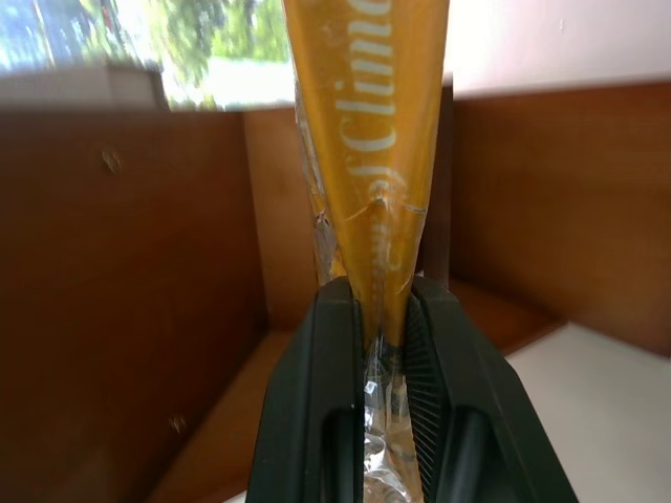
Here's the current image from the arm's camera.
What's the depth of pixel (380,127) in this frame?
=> It's about 2.7 inches away.
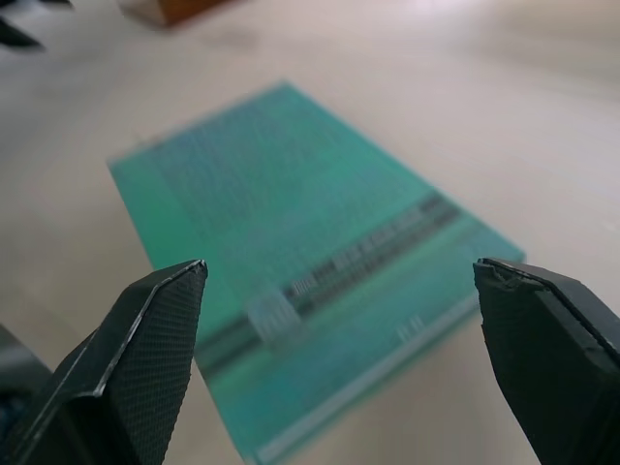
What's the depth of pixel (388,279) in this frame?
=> It's about 7.1 inches away.
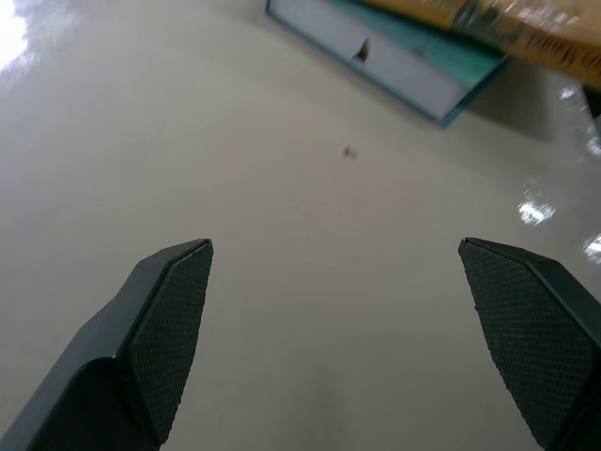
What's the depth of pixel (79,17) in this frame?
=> It's about 8.8 inches away.
